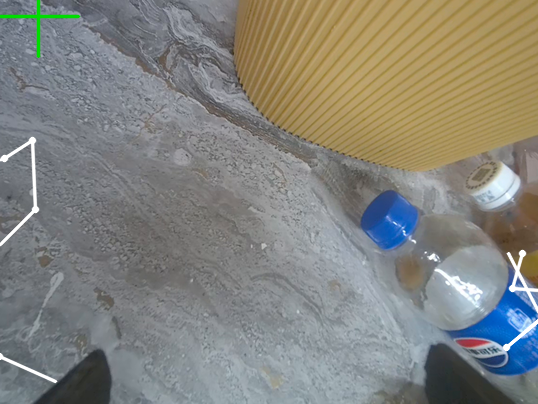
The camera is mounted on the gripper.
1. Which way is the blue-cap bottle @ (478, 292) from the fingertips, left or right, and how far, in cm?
right: 11.5 cm
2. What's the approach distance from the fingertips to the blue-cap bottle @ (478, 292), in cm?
~6.7 cm
